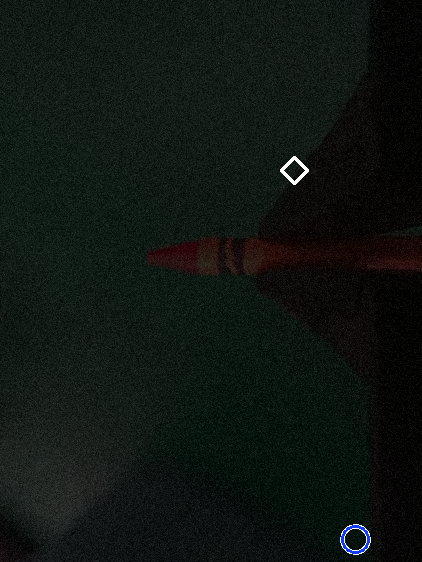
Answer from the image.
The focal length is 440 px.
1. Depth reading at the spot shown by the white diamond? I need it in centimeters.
25.0
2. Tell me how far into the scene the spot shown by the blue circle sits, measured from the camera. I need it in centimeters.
28.0
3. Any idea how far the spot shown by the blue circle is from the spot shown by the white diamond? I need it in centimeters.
23.6
